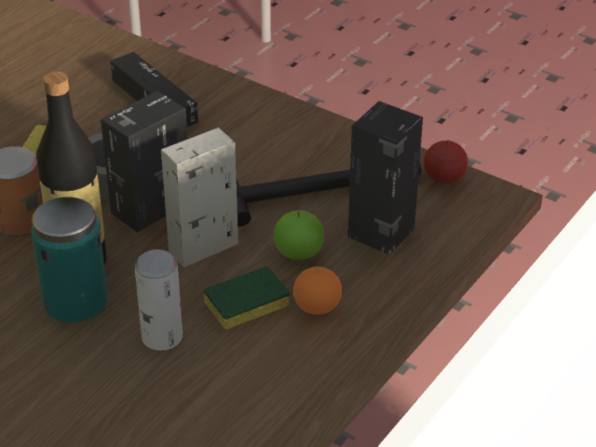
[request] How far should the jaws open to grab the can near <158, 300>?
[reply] 0.05 metres, roughly.
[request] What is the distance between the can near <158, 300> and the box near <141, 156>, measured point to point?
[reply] Straight line: 0.26 metres.
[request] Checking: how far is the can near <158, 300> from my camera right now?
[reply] About 1.65 metres from the camera.
